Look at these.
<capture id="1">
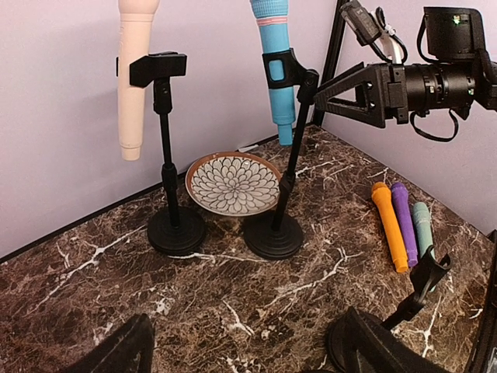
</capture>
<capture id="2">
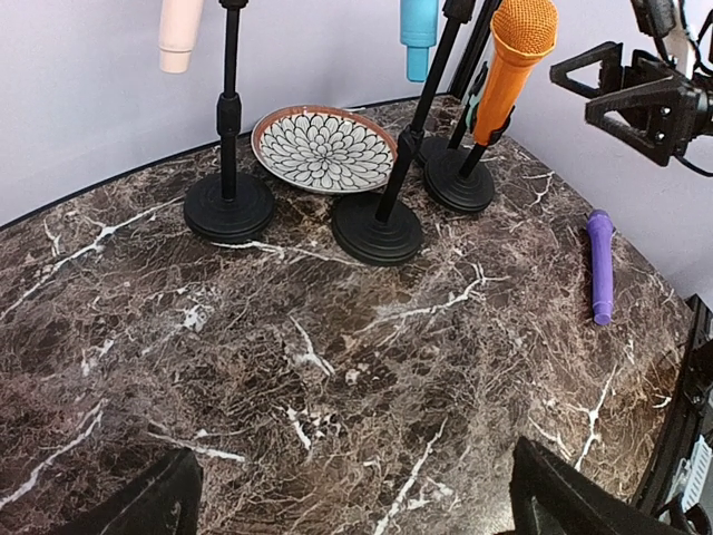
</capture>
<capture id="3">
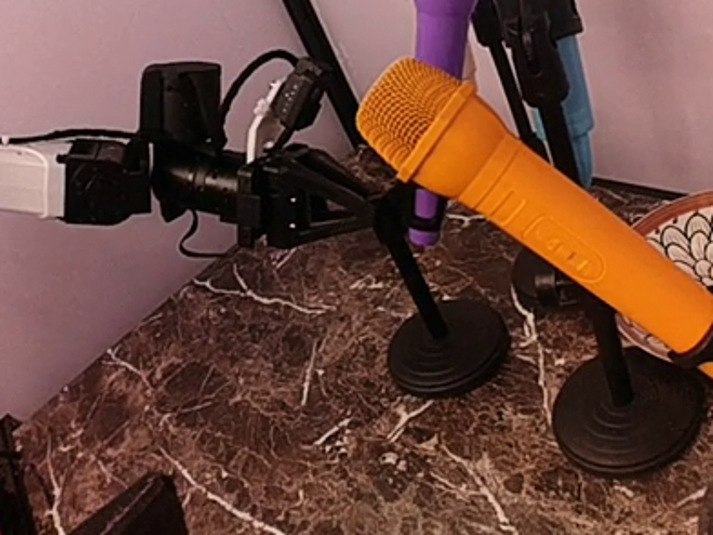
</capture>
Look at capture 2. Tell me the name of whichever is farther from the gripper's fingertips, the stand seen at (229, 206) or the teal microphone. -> The stand.
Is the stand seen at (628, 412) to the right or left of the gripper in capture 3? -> Right.
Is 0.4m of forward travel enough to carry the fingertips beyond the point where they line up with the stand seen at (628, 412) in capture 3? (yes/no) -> Yes.
